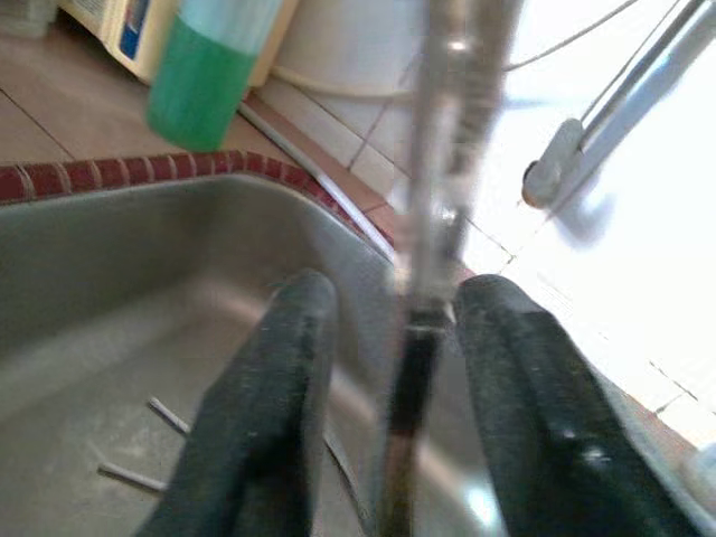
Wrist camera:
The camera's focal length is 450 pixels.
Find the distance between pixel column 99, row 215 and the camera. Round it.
Along the camera's viewing axis, pixel column 99, row 215 is 11in out.

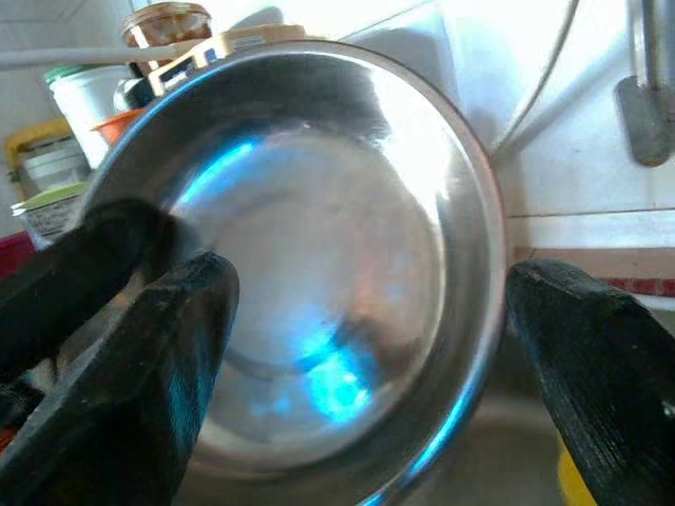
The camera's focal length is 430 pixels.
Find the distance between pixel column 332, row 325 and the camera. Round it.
Along the camera's viewing axis, pixel column 332, row 325 is 6in out.

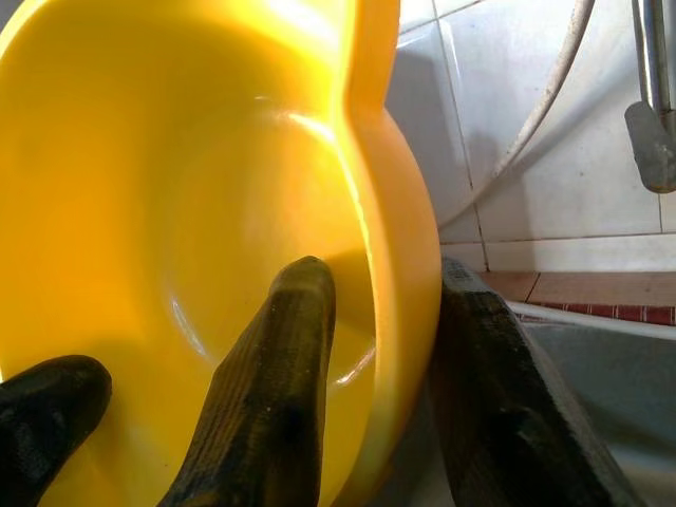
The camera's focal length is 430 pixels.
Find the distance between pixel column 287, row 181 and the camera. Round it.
Along the camera's viewing axis, pixel column 287, row 181 is 5in out.

